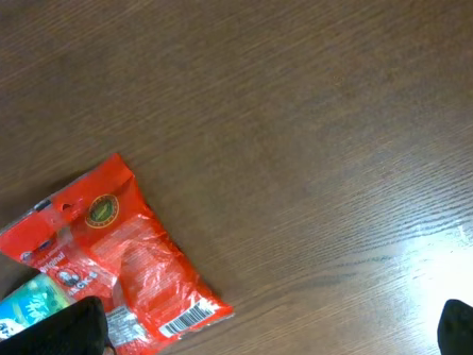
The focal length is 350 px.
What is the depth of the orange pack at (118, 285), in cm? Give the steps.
Physical size: about 15.4 cm
Edge pixels: (52, 196), (164, 347)
Apparent size = sqrt((164 - 52)^2 + (347 - 196)^2) = 188 px
Depth = focal length * physical size / apparent size = 350 * 15.4 / 188 = 28.7 cm
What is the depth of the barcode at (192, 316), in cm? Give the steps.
Physical size: about 4.4 cm
Edge pixels: (164, 335), (208, 306)
Apparent size = sqrt((208 - 164)^2 + (335 - 306)^2) = 53 px
Depth = focal length * physical size / apparent size = 350 * 4.4 / 53 = 29.1 cm
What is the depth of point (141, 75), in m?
0.274
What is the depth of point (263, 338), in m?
0.323
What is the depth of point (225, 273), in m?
0.309
